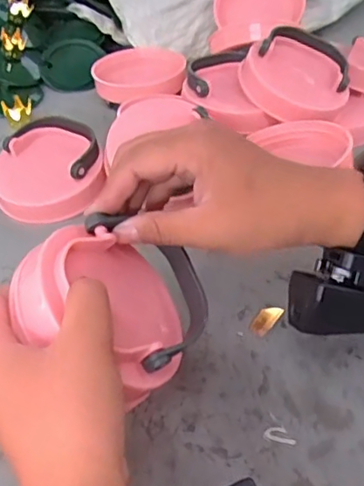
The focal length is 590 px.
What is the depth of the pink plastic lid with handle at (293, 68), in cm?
51.4
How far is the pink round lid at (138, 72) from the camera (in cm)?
61.0
